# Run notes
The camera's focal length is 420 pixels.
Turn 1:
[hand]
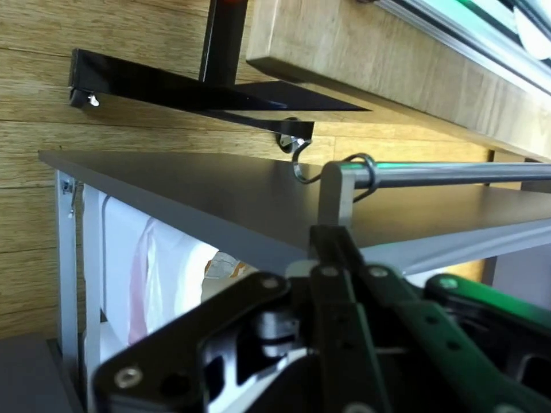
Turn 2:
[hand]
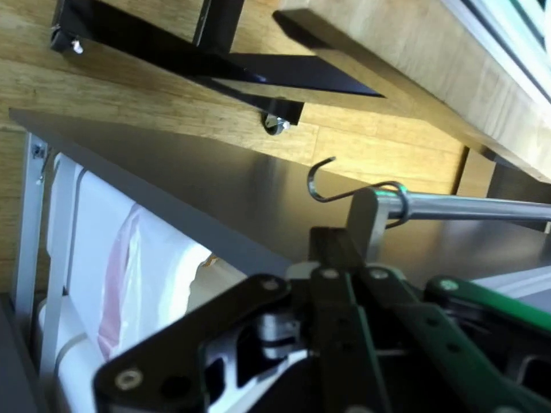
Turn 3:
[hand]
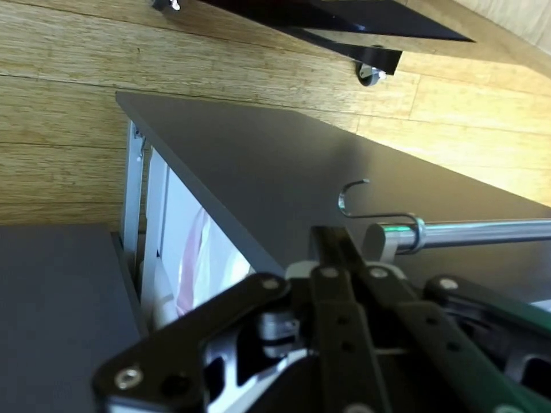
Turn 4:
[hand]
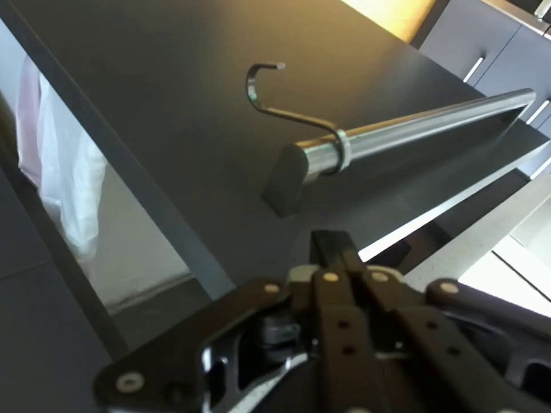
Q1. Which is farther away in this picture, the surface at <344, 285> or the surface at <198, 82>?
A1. the surface at <198, 82>

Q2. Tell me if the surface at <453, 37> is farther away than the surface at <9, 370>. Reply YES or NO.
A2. YES

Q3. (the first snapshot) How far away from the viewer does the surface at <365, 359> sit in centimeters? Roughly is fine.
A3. 8 cm

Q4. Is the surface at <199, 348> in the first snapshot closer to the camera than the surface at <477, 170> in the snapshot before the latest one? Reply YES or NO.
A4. YES

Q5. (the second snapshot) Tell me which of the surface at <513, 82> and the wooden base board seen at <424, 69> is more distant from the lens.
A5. the surface at <513, 82>

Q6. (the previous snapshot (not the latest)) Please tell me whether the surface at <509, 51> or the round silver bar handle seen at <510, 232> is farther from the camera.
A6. the surface at <509, 51>

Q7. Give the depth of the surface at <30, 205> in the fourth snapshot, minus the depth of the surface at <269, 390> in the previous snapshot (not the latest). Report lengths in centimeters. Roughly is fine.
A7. 25 cm

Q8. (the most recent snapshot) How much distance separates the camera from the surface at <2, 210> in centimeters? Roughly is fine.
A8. 32 cm

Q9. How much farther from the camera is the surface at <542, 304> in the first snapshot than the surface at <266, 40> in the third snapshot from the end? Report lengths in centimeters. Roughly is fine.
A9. 75 cm

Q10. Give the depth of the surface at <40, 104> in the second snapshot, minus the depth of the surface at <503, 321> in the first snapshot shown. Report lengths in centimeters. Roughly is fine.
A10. 69 cm

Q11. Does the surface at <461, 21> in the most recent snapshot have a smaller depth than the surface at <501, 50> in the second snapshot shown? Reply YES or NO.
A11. NO

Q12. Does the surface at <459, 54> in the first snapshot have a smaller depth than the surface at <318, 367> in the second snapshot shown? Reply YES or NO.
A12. NO

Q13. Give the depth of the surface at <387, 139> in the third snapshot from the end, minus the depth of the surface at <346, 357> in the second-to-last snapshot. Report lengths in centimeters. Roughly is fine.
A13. 145 cm

